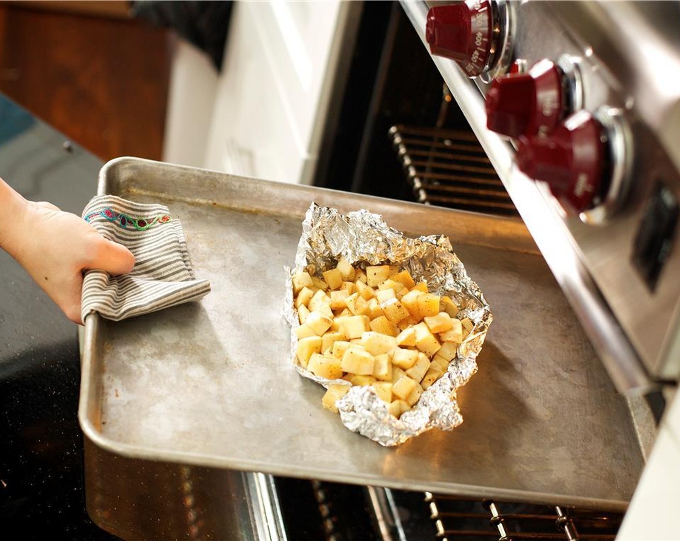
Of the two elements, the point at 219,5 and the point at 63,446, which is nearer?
the point at 63,446

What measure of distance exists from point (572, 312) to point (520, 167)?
0.49 meters

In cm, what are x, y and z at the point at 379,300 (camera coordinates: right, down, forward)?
(5, 4, 95)

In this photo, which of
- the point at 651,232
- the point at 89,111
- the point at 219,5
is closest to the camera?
the point at 651,232

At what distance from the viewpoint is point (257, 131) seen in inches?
73.4

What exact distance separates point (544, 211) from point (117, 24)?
9.25 ft

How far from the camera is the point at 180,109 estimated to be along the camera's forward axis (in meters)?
2.33

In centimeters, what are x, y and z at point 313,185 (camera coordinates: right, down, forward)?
(-5, -17, 157)

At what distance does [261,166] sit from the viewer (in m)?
1.84

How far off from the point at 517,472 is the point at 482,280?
315 millimetres

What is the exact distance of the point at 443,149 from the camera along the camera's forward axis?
4.50 ft

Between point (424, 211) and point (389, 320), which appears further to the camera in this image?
point (424, 211)

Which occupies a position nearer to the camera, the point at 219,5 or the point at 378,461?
the point at 378,461

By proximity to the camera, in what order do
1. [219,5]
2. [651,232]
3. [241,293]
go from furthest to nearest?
1. [219,5]
2. [241,293]
3. [651,232]

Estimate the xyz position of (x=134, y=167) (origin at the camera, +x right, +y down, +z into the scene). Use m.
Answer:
(-0.27, -0.13, 1.05)

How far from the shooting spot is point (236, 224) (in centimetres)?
104

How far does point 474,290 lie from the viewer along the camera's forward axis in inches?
38.7

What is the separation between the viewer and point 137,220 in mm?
977

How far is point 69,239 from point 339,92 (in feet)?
2.30

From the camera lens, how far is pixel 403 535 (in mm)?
1079

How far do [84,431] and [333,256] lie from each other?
40 cm

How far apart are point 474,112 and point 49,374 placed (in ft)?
1.94

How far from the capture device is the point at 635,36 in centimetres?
59
